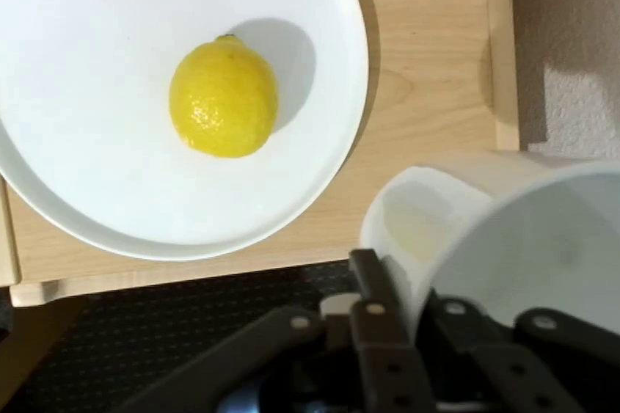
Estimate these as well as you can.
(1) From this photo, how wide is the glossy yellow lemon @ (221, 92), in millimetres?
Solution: To fit around the glossy yellow lemon @ (221, 92), the fingers should spread 64 millimetres.
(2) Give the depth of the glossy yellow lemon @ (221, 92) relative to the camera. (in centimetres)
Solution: Looking through the camera, the glossy yellow lemon @ (221, 92) is about 31.0 centimetres away.
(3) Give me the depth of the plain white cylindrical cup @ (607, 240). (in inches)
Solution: The plain white cylindrical cup @ (607, 240) has a depth from the camera of 7.0 inches.
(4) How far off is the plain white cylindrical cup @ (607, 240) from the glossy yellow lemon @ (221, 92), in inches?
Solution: Between the glossy yellow lemon @ (221, 92) and the plain white cylindrical cup @ (607, 240), the distance is 8.3 inches.
